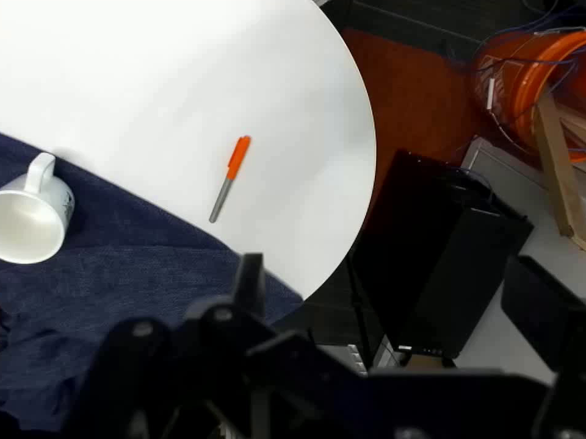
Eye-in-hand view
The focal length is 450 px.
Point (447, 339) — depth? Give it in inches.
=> It's about 53.5in away.
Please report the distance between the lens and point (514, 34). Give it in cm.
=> Approximately 147.8cm.
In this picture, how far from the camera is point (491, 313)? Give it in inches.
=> Estimated at 52.9in.
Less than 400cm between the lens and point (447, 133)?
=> Yes.
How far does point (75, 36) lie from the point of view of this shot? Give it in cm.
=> Approximately 51.2cm.
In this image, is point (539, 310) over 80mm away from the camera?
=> Yes.
